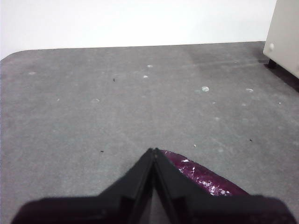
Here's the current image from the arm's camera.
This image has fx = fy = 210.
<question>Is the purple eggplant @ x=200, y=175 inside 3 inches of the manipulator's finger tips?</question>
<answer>No.</answer>
